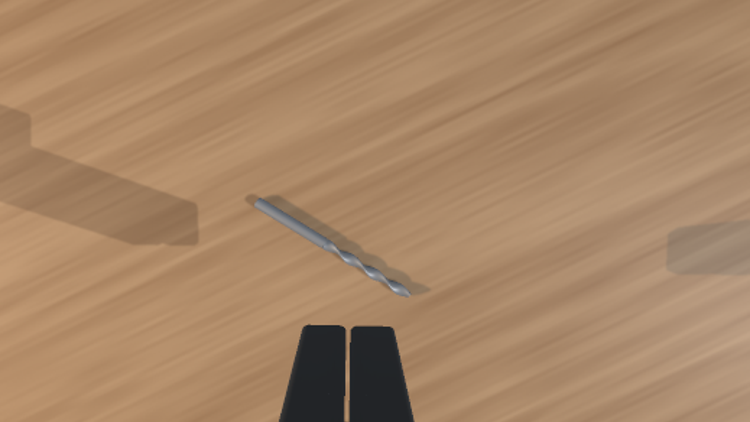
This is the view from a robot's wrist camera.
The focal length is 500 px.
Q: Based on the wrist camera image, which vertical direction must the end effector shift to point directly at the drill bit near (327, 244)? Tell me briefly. Nudge it up.
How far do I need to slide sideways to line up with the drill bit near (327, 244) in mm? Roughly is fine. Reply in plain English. Roughly 8 mm to the left for the drill bit near (327, 244).
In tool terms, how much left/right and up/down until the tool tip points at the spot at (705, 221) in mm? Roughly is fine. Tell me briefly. That's 129 mm to the right and 23 mm up.
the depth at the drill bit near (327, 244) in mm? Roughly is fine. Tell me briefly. That's 179 mm.
